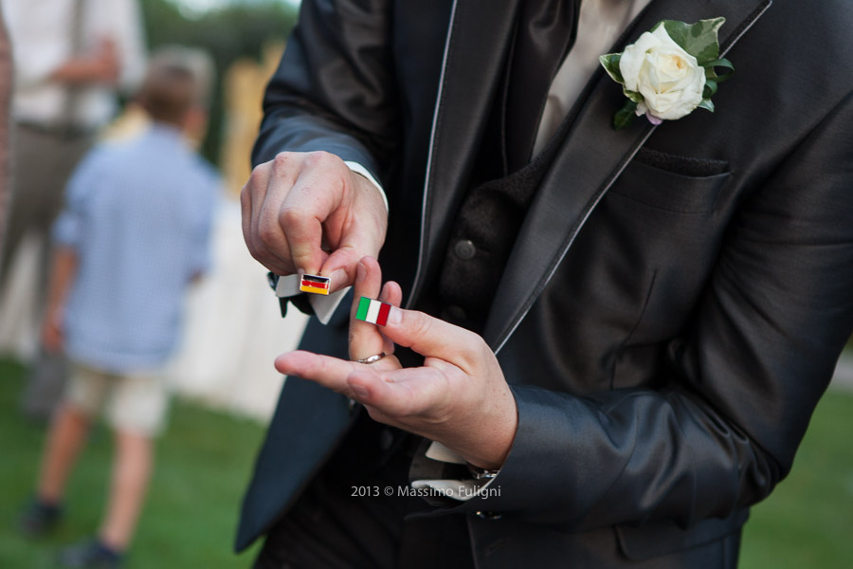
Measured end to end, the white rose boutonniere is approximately 10.7 centimetres.
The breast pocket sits 96.3 centimetres from the camera.
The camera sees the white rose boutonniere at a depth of 92.5 centimetres.
